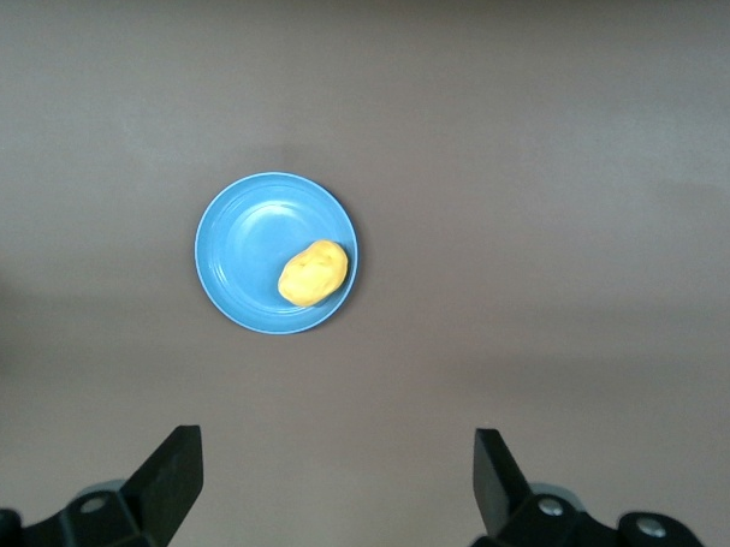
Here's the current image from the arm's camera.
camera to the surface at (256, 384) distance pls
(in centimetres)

around 61.9 cm

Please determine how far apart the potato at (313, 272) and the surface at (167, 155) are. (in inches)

around 9.4 in

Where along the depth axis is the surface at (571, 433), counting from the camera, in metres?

around 0.613 m

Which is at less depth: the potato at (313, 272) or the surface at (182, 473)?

the surface at (182, 473)

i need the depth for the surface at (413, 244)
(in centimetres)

around 58.6 cm

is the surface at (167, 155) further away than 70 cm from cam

no

